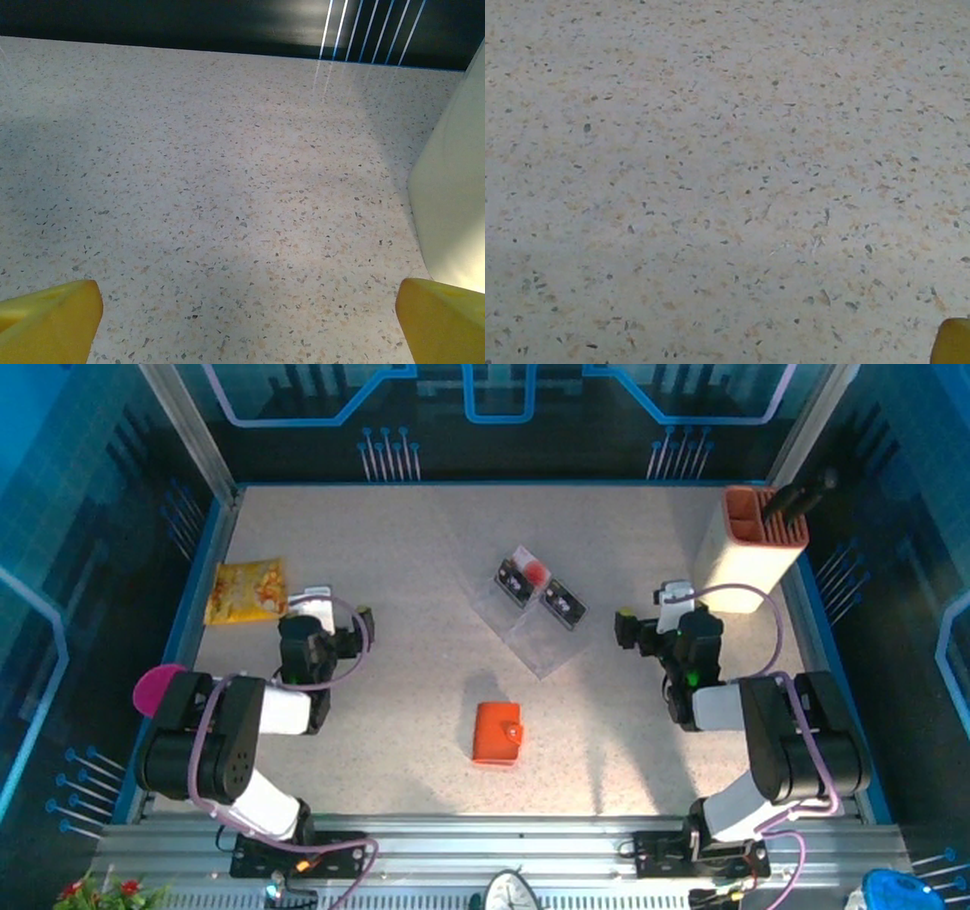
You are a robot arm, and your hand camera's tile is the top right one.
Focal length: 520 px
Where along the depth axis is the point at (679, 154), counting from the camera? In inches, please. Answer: 8.8
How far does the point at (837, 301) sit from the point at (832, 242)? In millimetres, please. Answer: 24
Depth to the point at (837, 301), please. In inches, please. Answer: 7.4
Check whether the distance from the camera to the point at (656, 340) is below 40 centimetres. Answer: Yes.
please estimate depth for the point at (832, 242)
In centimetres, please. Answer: 20.4
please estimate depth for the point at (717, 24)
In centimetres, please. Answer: 28.8
